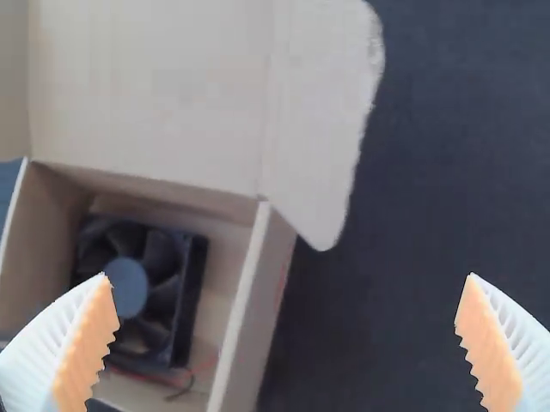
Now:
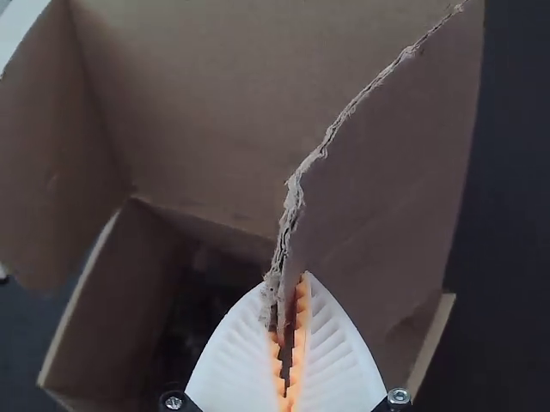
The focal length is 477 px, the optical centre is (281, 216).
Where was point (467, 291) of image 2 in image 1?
hidden
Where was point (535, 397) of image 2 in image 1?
[401, 288]
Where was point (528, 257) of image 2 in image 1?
[371, 163]
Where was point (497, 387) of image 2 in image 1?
[359, 280]
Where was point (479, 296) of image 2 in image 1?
hidden
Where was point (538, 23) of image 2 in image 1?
out of view
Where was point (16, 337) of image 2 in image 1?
out of view
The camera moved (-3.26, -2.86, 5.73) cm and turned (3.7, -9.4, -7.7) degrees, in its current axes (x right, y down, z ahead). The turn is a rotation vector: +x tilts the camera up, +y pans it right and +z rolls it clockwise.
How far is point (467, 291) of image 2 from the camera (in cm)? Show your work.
Match in image 1: hidden, so can't triangulate
Estimated depth ~ 25.4 cm
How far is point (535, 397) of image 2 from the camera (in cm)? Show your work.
Match in image 1: (401, 288)
Lens distortion: too large to triangulate
Estimated depth ~ 21.8 cm
